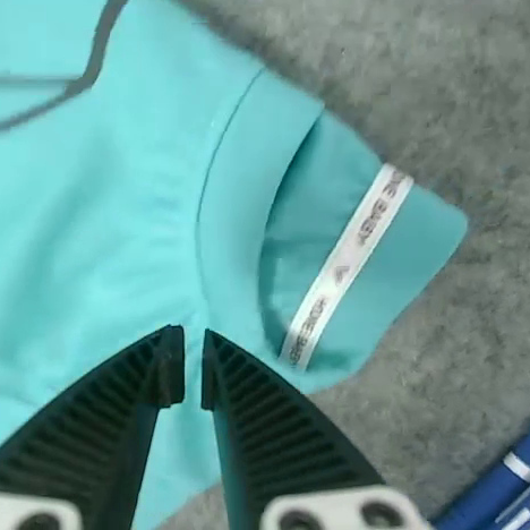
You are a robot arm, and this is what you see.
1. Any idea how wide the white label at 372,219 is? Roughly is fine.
1 centimetre
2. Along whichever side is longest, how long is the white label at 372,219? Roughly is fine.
7 centimetres
